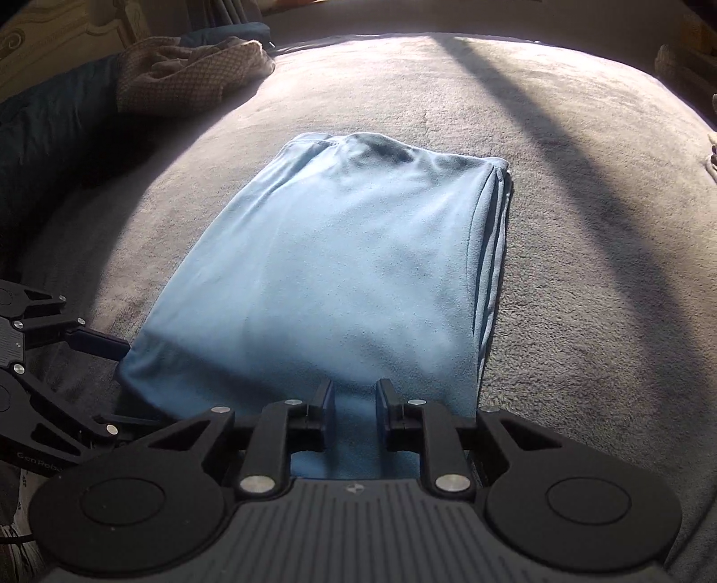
distance from camera to the surface at 469,426?
roughly 0.084 m
What's the camera depth reading for the surface at 287,203?
roughly 0.264 m
Taking 0.6 m as the threshold, is the surface at 302,128 beyond it from the camera? Reply YES or NO.
NO
need distance the surface at 302,128 to the surface at 379,177
roughly 0.183 m
How far away from the viewer does the surface at 125,149 sit?
roughly 0.495 m
